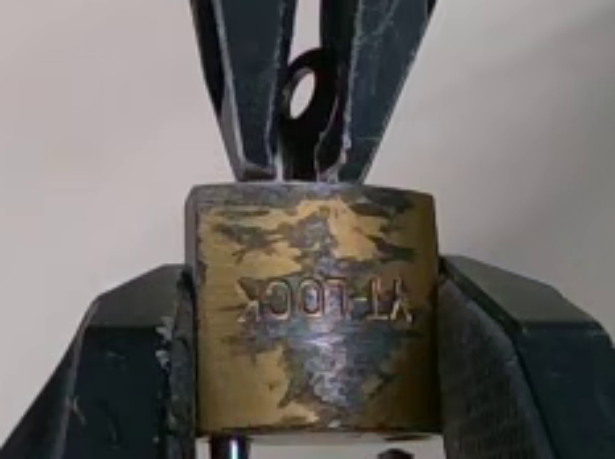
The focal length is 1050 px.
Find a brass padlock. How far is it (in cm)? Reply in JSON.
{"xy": [315, 273], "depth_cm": 10.0}
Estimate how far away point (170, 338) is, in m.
0.079
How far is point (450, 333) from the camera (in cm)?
9.4
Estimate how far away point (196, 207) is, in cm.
10.4
